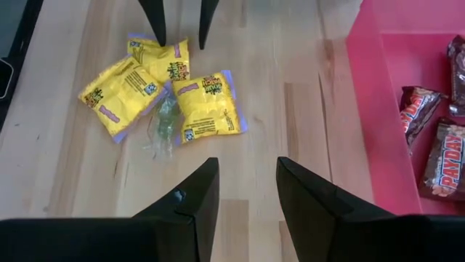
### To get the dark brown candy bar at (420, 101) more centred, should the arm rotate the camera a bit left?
no

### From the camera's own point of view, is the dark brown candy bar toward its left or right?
right

